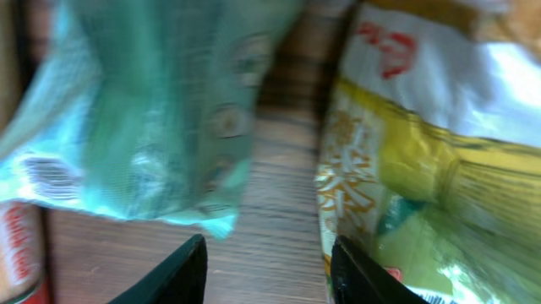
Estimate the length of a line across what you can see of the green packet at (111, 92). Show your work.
Physical size ≈ 5.5 cm
Edge pixels: (34, 79), (252, 117)
Apparent size = sqrt((252 - 34)^2 + (117 - 79)^2) = 221 px
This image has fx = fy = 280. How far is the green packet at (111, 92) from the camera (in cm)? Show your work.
Distance = focal length * physical size / apparent size = 280 * 5.5 / 221 = 7.0 cm
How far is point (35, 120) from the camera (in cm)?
6.4
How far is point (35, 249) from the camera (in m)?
0.116
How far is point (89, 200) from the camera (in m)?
0.078
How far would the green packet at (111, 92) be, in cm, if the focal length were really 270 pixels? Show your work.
Distance = focal length * physical size / apparent size = 270 * 5.5 / 221 = 6.7 cm
